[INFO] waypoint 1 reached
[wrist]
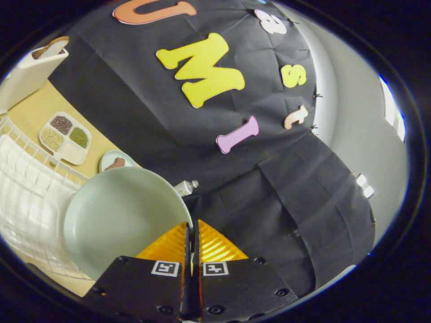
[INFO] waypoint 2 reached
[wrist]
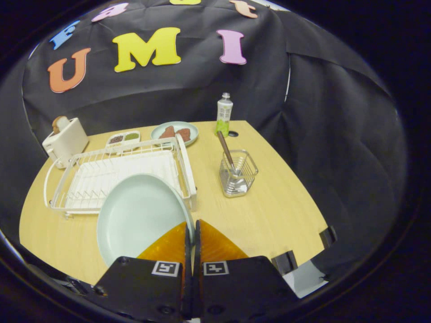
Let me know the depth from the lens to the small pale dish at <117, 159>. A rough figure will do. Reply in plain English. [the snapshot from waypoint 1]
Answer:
Maybe 44 cm.
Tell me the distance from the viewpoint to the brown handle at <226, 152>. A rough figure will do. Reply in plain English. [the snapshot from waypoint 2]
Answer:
I'd estimate 37 cm.
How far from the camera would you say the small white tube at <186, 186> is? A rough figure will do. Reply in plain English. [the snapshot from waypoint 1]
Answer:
Around 52 cm.
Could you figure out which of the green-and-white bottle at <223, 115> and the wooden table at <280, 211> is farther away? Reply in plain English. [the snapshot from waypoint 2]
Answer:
The green-and-white bottle is further.
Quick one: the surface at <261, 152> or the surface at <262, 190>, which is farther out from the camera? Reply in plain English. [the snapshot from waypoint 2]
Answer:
That would be the surface at <261, 152>.
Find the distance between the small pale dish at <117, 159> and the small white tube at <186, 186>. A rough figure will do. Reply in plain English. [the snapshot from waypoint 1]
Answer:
Around 28 cm.
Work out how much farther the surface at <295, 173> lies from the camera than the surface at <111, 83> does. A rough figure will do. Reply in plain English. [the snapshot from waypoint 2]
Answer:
Close to 42 cm.
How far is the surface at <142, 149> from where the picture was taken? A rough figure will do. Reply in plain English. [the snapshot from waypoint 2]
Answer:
48 cm, roughly.
